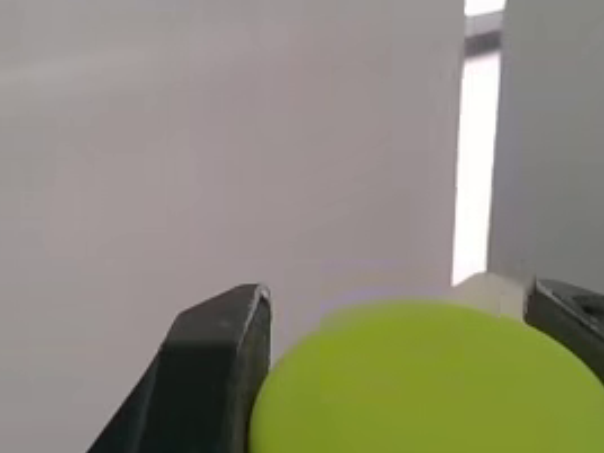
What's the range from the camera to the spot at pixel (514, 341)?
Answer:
0.078 m
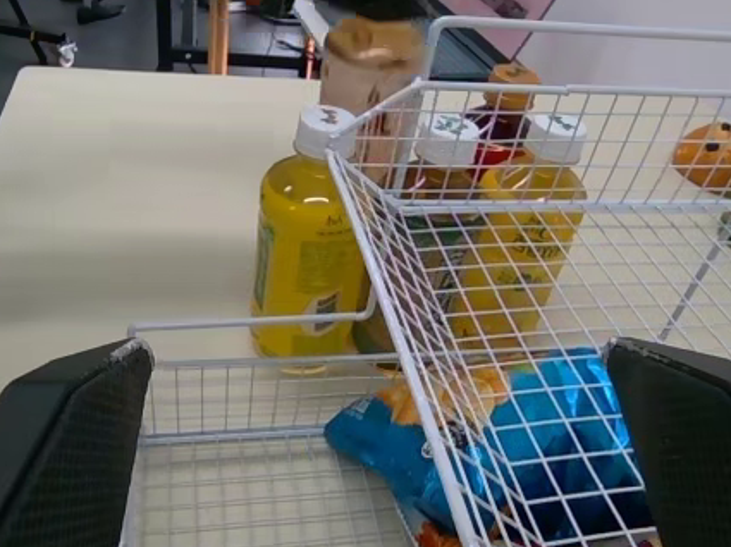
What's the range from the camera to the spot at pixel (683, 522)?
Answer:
0.083 m
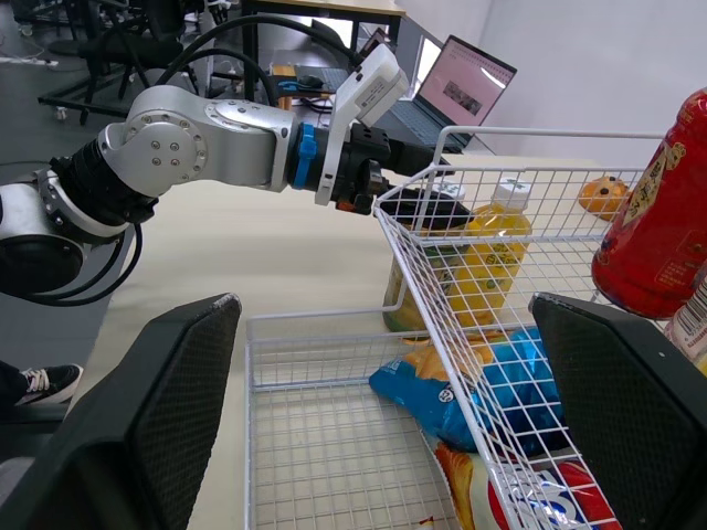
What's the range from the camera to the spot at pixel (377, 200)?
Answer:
0.256 m
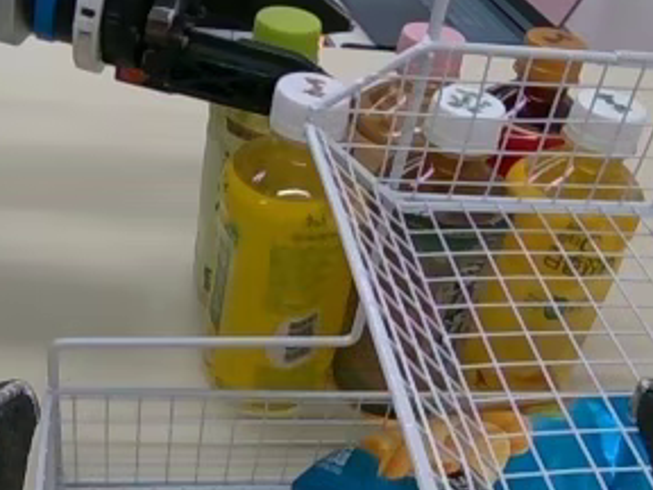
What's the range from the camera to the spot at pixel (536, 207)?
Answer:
0.301 m
